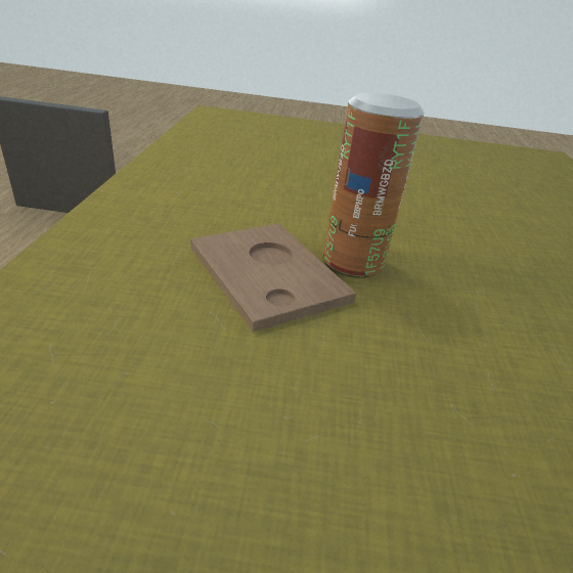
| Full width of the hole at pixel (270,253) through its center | 3.6 centimetres |
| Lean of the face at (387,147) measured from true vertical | 0 deg |
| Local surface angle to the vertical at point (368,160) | 0 deg |
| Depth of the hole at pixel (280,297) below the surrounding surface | 0.4 centimetres |
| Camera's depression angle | 35 deg |
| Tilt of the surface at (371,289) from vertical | 90 deg |
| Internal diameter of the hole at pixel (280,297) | 2.1 centimetres |
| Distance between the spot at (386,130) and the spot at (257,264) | 13.7 centimetres |
